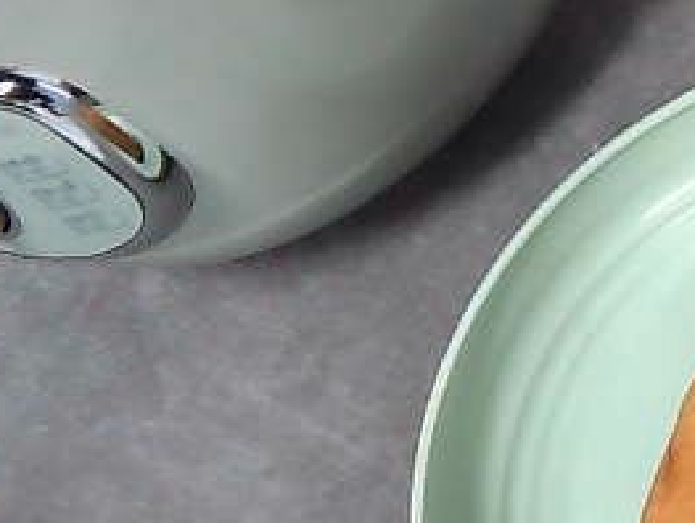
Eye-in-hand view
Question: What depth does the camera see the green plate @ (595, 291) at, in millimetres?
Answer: About 290 millimetres.

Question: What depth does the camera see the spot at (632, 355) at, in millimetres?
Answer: About 284 millimetres.

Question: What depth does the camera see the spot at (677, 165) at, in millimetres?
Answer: About 285 millimetres.

